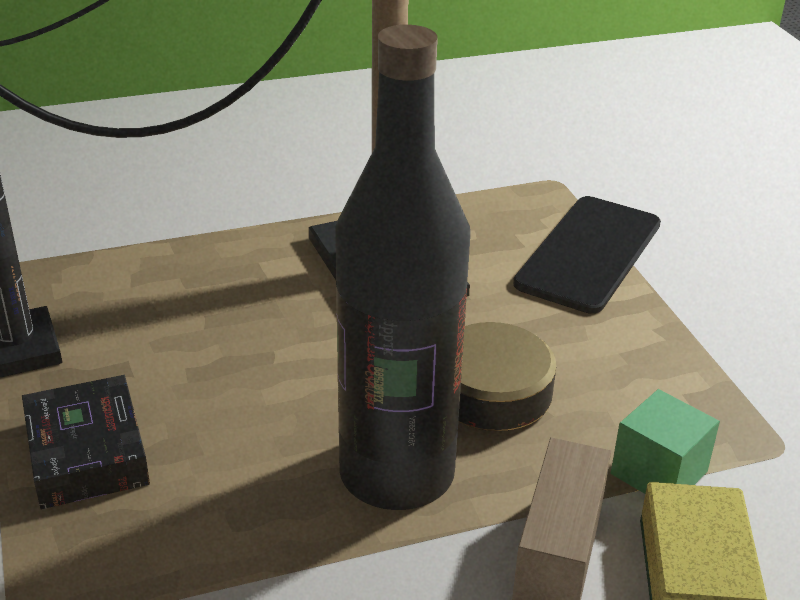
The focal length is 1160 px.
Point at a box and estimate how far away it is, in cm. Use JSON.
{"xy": [84, 441], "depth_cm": 73.8}
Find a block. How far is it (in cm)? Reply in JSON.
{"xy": [664, 443], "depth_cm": 71.9}
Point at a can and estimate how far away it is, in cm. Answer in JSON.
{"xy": [504, 377], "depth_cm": 78.4}
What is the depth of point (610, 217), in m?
1.00
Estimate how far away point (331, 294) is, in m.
0.92
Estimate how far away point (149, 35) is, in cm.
115.6
